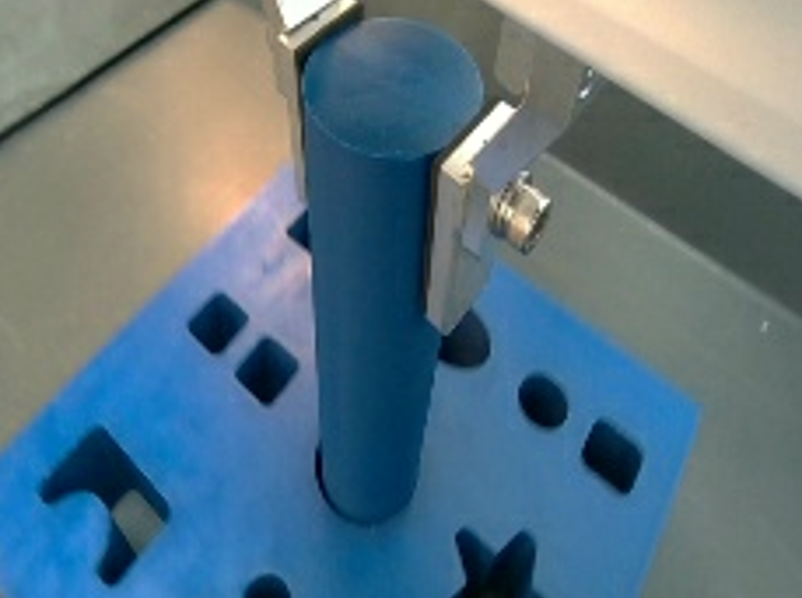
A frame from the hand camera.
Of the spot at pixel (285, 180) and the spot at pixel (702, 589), the spot at pixel (702, 589) is lower.
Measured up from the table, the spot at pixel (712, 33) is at 0.220 m.
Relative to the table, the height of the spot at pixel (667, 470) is 0.050 m.
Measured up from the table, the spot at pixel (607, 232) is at 0.000 m.
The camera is 0.256 m above the table.
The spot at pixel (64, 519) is 0.048 m above the table.
